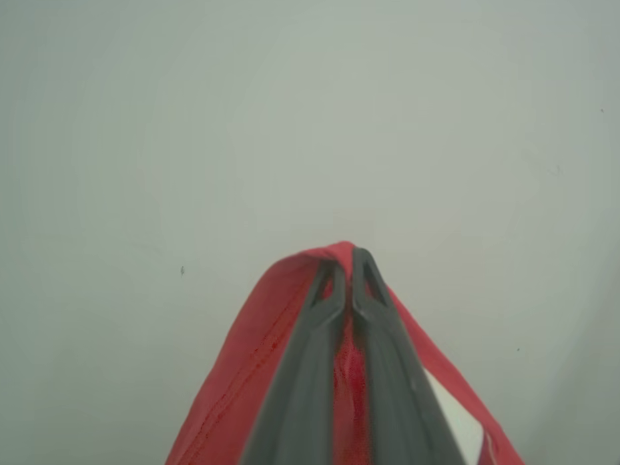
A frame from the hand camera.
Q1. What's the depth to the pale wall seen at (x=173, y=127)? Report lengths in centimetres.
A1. 29.8

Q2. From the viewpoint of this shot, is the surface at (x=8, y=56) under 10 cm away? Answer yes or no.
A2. no

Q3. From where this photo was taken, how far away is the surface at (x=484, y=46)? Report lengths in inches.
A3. 15.1

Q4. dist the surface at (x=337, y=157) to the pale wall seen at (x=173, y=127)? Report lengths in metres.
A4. 0.163

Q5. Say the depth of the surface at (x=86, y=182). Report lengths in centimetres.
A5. 29.1

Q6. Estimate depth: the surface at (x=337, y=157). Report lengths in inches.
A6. 13.9

